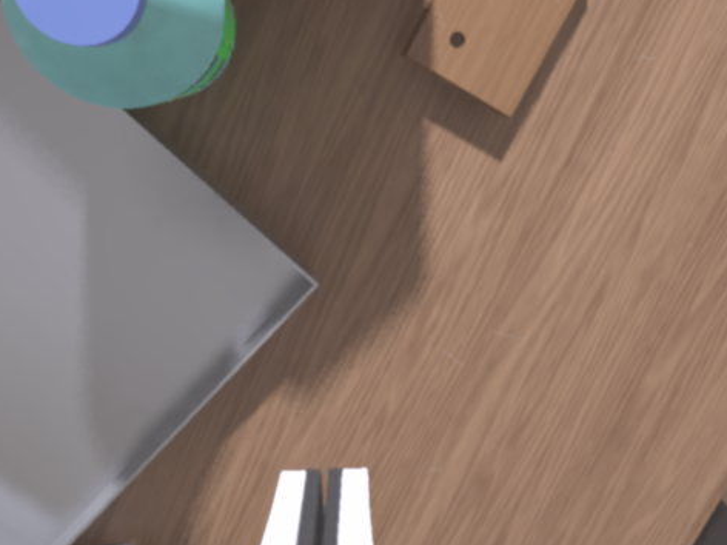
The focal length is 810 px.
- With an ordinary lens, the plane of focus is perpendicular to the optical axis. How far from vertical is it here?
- 75°
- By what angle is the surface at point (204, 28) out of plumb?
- 29°
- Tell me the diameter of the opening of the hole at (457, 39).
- 0.3 in
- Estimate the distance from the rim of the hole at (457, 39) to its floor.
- 0.2 in
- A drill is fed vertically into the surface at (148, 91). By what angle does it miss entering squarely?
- 61°
